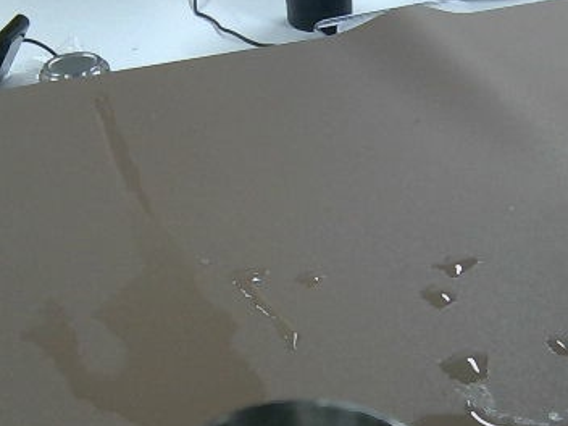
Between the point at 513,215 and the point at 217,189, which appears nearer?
the point at 513,215

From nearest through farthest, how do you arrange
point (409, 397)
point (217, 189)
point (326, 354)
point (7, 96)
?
point (409, 397) < point (326, 354) < point (217, 189) < point (7, 96)

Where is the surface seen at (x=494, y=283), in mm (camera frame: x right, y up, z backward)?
(86, -29, -301)

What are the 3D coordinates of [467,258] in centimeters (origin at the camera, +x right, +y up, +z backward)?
(7.8, -1.9, -31.5)

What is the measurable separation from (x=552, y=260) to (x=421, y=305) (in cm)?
6.4

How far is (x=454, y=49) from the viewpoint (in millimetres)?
487

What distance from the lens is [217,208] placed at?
0.36 m

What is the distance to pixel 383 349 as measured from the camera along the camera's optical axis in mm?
275

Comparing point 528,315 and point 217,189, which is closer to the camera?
point 528,315

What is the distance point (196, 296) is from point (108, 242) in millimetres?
58

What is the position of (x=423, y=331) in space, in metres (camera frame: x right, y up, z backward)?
(0.053, -0.045, -0.281)

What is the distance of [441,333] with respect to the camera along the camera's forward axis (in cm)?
27.9

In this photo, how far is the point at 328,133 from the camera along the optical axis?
16.19 inches

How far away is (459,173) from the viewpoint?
36.9 centimetres

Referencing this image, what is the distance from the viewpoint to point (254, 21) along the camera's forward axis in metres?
0.84

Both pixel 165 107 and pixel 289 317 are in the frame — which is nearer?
pixel 289 317

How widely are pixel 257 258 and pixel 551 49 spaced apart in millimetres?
273

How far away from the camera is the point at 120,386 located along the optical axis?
27.0 centimetres

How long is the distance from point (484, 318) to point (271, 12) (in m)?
0.64

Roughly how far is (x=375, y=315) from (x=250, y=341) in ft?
0.16

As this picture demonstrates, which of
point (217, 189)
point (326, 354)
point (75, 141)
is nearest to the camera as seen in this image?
point (326, 354)

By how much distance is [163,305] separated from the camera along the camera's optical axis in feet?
1.00

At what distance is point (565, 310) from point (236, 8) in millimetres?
667
